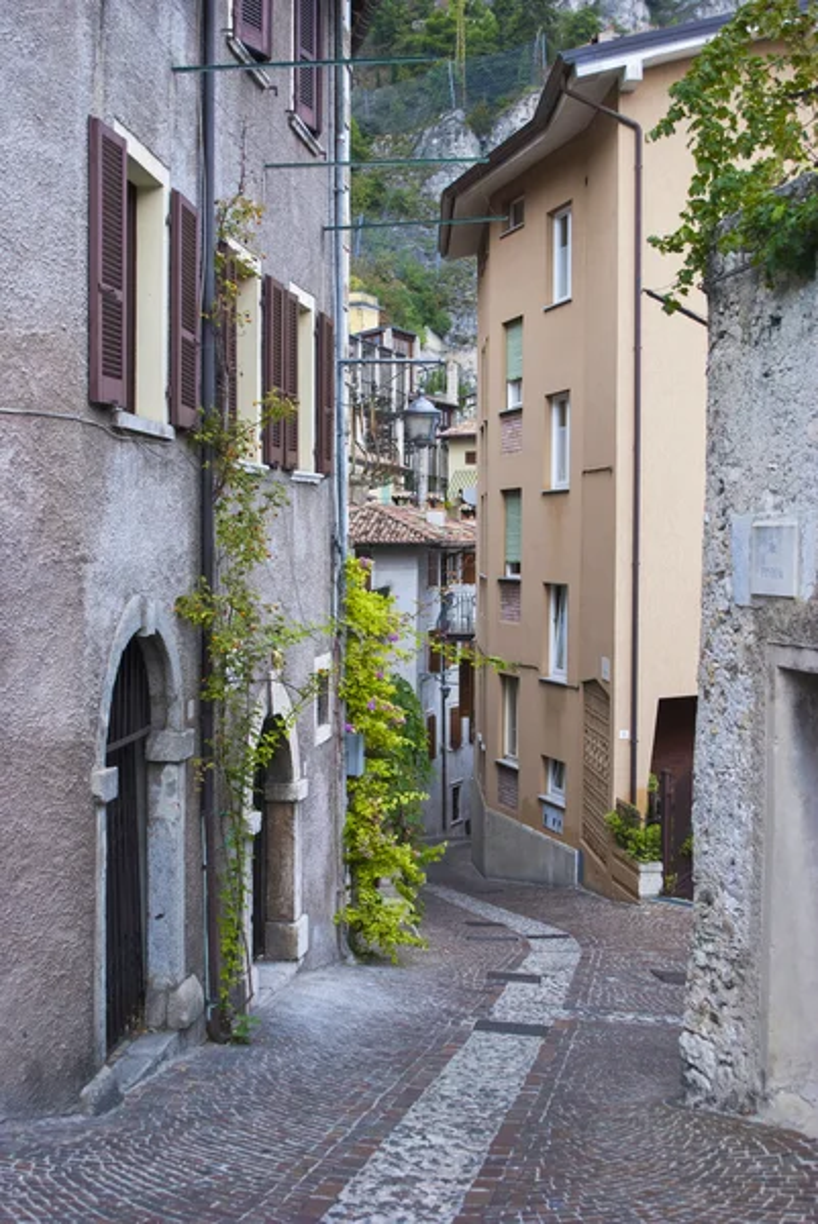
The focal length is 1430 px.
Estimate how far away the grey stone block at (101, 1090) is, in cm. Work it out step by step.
Endpoints: (116, 1073), (82, 1112)
True span ≈ 27.3 cm
Apparent span = √((116 - 82)² + (1112 - 1073)²) = 52 px
Distance = focal length · true span / apparent span = 1430 · 27.3 / 52 = 750.8 cm
